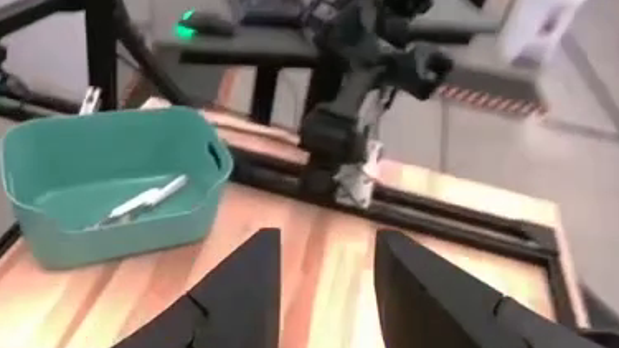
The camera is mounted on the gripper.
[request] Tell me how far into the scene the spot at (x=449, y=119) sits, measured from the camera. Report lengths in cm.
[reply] 300.1 centimetres
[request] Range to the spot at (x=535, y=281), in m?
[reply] 0.817 metres
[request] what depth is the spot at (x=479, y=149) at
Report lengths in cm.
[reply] 278.7 centimetres
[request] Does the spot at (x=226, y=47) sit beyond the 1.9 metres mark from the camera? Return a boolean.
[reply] False
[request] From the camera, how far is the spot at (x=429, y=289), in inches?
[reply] 3.1 inches
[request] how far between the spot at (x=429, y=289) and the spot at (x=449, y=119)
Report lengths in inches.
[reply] 119.5 inches
